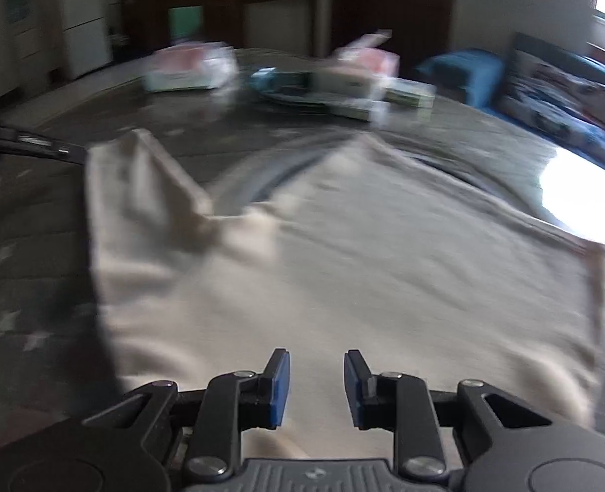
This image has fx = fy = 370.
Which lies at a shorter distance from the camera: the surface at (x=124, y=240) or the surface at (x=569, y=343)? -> The surface at (x=569, y=343)
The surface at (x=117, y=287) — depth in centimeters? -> ~23.2cm
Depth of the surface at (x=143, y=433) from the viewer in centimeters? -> ~6.1cm
